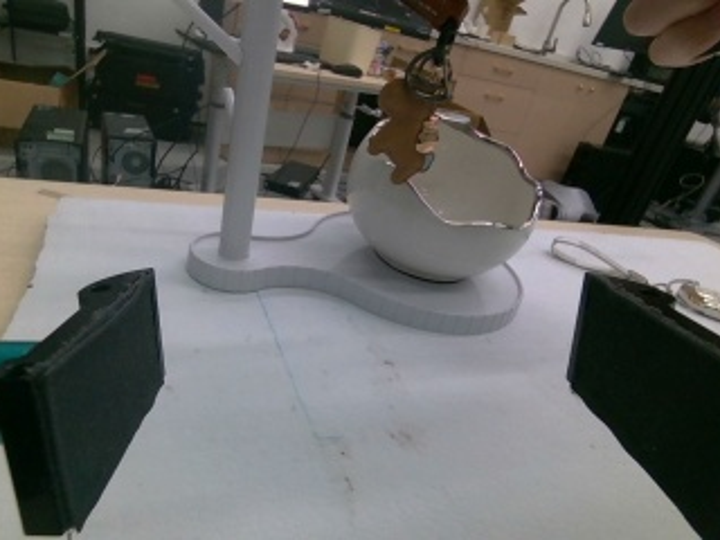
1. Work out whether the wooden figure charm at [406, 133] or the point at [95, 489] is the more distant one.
the wooden figure charm at [406, 133]
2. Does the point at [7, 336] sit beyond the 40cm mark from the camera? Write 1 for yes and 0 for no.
0
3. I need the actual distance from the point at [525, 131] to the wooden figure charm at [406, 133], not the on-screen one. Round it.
about 333cm
